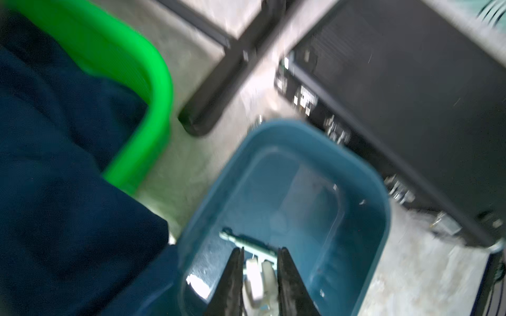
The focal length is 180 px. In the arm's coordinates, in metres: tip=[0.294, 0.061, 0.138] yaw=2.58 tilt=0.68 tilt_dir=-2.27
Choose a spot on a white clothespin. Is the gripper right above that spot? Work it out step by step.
White clothespin: pixel (256, 276)
Spot straight below the gripper: (258, 257)
Offset right in the picture ≈ -0.003 m
Offset up in the picture ≈ -0.002 m
Picture right, in the arm's axes = (cos(yaw), sin(yaw)) = (cos(2.58), sin(2.58)) = (-0.846, 0.533)
Picture up, in the arm's axes = (-sin(yaw), cos(yaw)) = (-0.533, -0.846)
Move = offset right × picture right + offset up × picture up = -0.003 × (-0.846, 0.533) + (-0.002) × (-0.533, -0.846) = (0.004, 0.000) m
New position = tip + move = (0.294, 0.061) + (0.004, 0.000) = (0.298, 0.061) m
Length of the move = √(0.004² + 0.000²) = 0.004 m
Lined up (within 0.02 m)? 0.004 < 0.02, so yes
